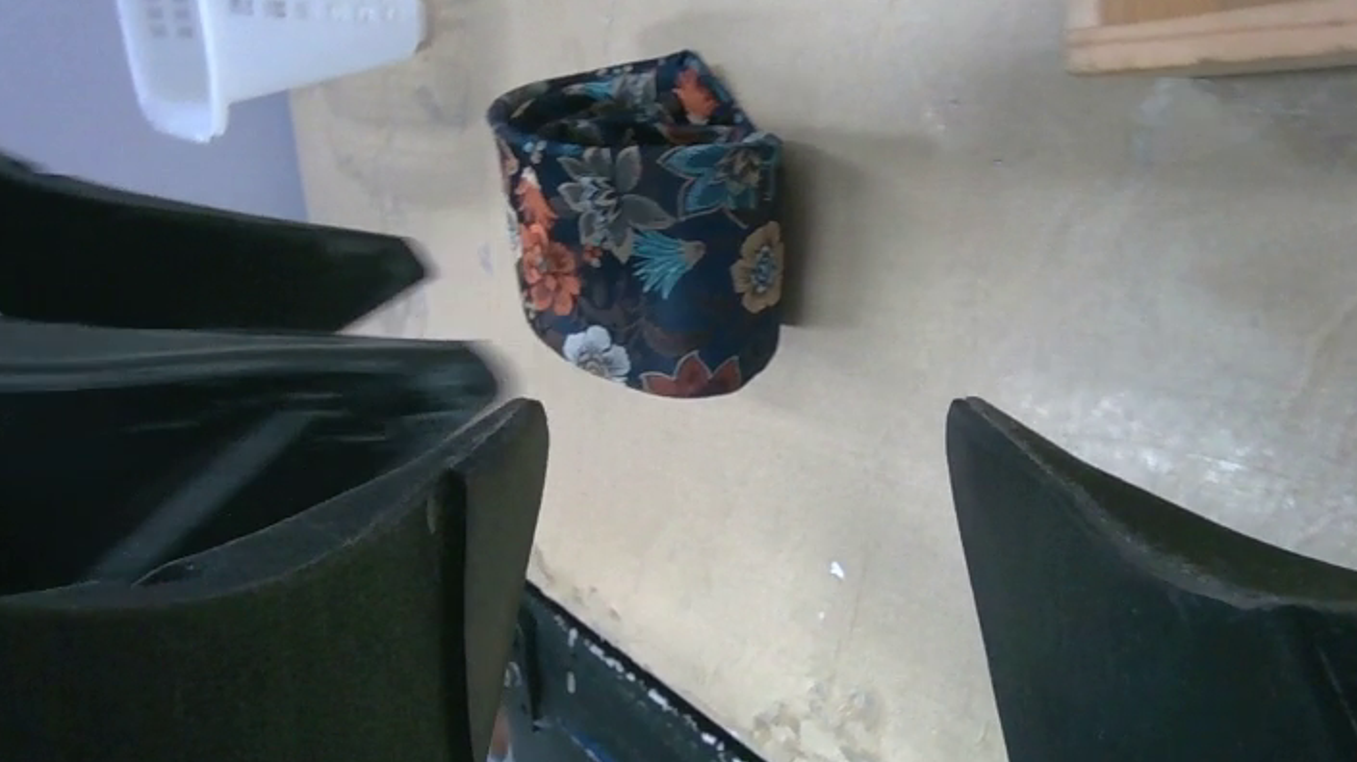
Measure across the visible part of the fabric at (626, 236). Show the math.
Real span ≈ 7.8 cm
Edges: (518, 256), (777, 209)
Span in the image = √((777 − 518)² + (256 − 209)²) = 263 px
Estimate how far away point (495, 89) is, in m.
0.38
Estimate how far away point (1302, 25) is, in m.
0.11
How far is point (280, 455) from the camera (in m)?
0.14
